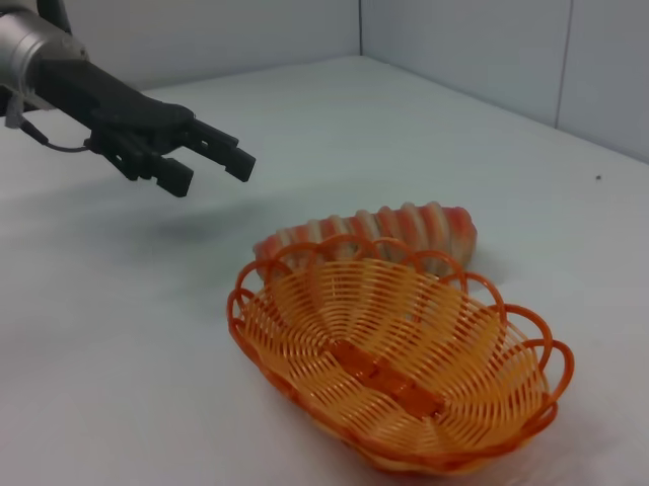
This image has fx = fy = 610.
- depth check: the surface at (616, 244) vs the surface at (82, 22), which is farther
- The surface at (82, 22)
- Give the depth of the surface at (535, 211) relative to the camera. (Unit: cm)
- 48.3 cm
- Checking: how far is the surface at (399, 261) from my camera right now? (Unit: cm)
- 37.5 cm
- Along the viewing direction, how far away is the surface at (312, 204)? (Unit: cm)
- 51.9 cm
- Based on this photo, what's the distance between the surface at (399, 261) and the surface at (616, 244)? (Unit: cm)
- 16.7 cm
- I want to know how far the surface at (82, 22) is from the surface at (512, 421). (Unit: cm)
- 74.9 cm
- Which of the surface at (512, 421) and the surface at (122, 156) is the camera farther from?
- The surface at (122, 156)
